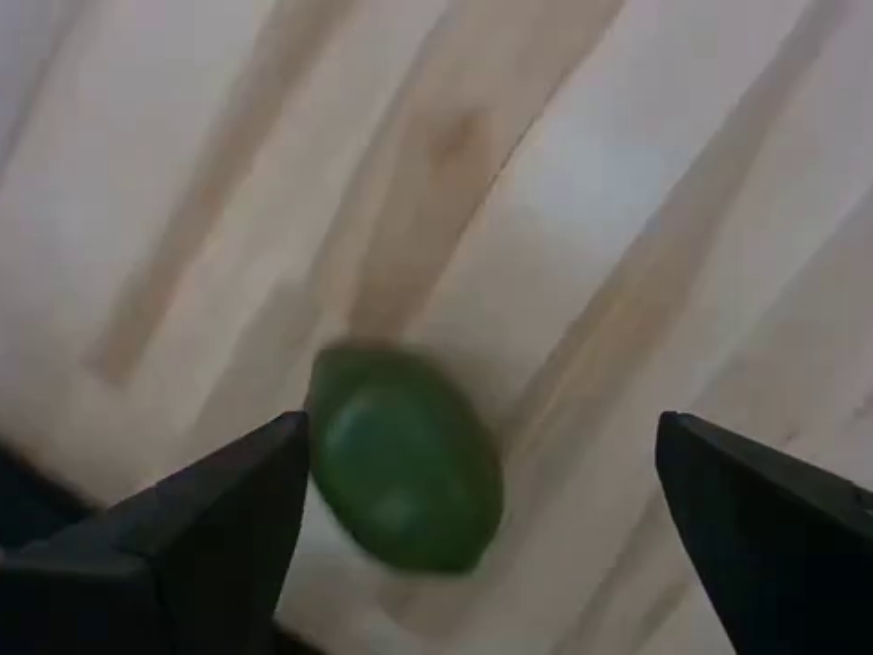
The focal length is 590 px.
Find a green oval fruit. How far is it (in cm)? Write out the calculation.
Location: (404, 464)
Opposite edges: (397, 349), (412, 571)
Size in the image = √((412 - 397)² + (571 - 349)²) = 223 px
Real size ≈ 6.3 cm
Distance = focal length · real size / size in the image = 590 · 6.3 / 223 = 16.7 cm
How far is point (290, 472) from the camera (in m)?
0.09
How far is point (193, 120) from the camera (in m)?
0.19
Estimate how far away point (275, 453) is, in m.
0.09
